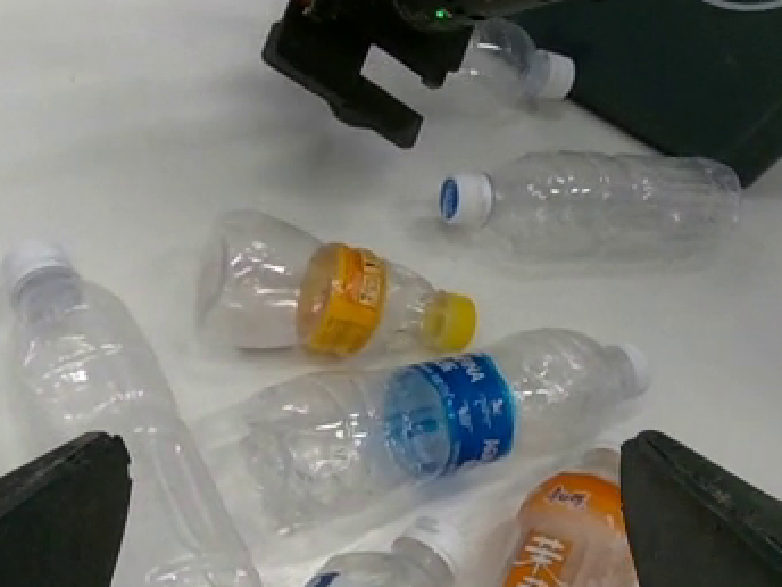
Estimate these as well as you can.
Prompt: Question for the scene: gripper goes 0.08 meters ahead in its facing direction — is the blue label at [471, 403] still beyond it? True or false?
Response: true

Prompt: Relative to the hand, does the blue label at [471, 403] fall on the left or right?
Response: right

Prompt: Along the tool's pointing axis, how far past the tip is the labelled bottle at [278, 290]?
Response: 0.212 meters

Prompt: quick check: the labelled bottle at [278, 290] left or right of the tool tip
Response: left

